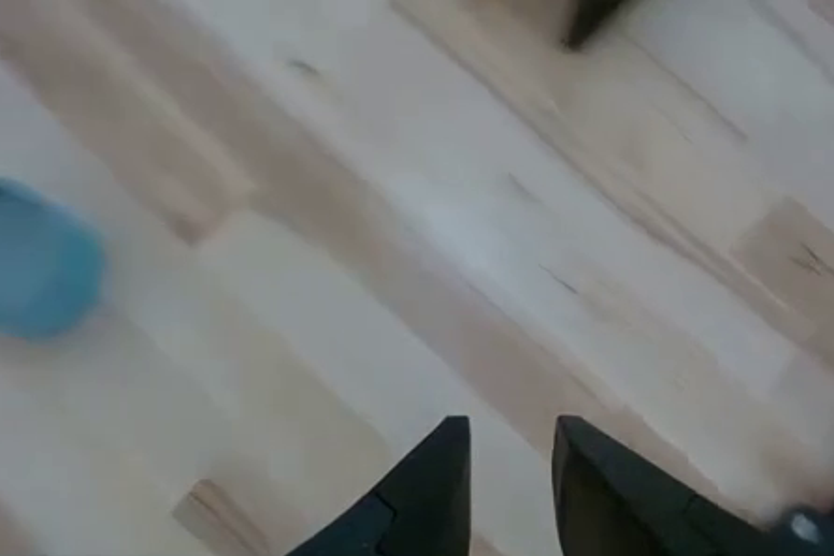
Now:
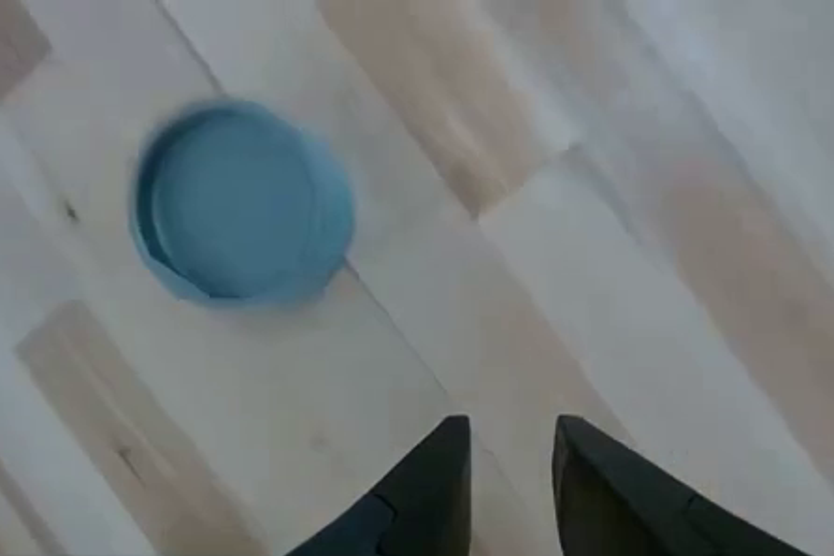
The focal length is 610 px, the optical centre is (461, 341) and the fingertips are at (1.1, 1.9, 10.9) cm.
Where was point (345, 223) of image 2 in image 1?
[92, 264]
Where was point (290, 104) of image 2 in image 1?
[43, 182]
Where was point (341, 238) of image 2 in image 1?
[90, 275]
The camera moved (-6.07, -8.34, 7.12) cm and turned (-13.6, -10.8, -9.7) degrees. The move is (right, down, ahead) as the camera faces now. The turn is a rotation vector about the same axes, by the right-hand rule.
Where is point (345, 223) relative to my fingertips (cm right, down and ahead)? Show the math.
In image 1: (92, 264)
Lens distortion: small
With the camera's turn undone = (92, 264) rotated by (13.6, 10.8, 9.7) degrees = (245, 72)
Parallax in y = 72 - 223 = -151 px
Pixels from centre = 72 - 341 = -269 px
Depth = (focal length * move down - pixels from centre * move ahead) / parallax = (610 * (-8.34) - (-269) * 7.12) / (-151) = (-5087.4 - (-1915.28)) / (-151) = -3172.12 / (-151) = 21.0 cm
Right of the camera = (x - centre x) * depth / focal length = (345 - 461) * 21.0 / 610 = -4.0 cm
Down from the camera = (y - centre y) * depth / focal length = (223 - 341) * 21.0 / 610 = -4.1 cm
Offset = (right, down, depth) - fingertips = (-4.0, -4.1, 21.0) - (1.1, 1.9, 10.9) = (-5.1, -6.0, 10.1) cm
Between the fingers? no
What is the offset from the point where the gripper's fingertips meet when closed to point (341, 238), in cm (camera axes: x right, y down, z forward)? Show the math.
In image 1: (90, 275)
Lens distortion: small
With the camera's turn undone = (90, 275) rotated by (13.6, 10.8, 9.7) degrees = (242, 83)
Parallax in y = 83 - 238 = -155 px
Pixels from centre = 83 - 341 = -258 px
Depth = (focal length * move down - pixels from centre * move ahead) / parallax = (610 * (-8.34) - (-258) * 7.12) / (-155) = (-5087.4 - (-1836.96)) / (-155) = -3250.44 / (-155) = 21.0 cm
Right of the camera = (x - centre x) * depth / focal length = (341 - 461) * 21.0 / 610 = -4.1 cm
Down from the camera = (y - centre y) * depth / focal length = (238 - 341) * 21.0 / 610 = -3.5 cm
Offset = (right, down, depth) - fingertips = (-4.1, -3.5, 21.0) - (1.1, 1.9, 10.9) = (-5.2, -5.4, 10.1) cm
Between the fingers? no
